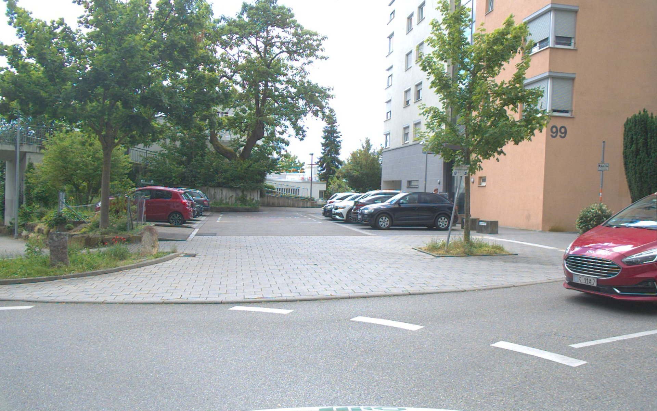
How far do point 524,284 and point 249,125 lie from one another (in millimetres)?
34322

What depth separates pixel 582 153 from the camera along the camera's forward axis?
23.7m

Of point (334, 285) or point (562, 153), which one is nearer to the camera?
point (334, 285)

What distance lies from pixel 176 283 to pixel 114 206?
11235 mm

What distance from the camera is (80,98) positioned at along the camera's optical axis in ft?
49.0

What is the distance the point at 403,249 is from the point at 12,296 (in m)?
9.26

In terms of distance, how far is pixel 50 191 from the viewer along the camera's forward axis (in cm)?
3213

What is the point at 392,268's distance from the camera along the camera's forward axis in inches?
464

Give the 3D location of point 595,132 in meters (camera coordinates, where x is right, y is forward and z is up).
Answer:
(11.24, 23.76, 2.84)

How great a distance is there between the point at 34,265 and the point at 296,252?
20.2 ft

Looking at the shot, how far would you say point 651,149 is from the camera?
1819 centimetres

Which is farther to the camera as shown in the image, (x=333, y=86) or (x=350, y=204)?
(x=333, y=86)

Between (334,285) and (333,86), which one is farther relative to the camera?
(333,86)

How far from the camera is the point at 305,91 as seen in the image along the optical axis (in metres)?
41.6

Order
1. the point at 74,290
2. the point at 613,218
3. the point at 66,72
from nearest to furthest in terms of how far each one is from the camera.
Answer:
1. the point at 613,218
2. the point at 74,290
3. the point at 66,72

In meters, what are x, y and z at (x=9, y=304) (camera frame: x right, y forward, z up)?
(-5.24, 8.91, -1.58)

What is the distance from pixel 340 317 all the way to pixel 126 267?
6472 millimetres

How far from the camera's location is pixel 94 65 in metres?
14.3

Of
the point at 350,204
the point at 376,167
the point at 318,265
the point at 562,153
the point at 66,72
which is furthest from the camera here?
the point at 376,167

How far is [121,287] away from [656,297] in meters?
8.65

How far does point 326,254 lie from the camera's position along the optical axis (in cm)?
1450

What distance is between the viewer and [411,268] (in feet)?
38.3

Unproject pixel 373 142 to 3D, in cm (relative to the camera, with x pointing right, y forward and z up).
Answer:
(386, 5336, 551)
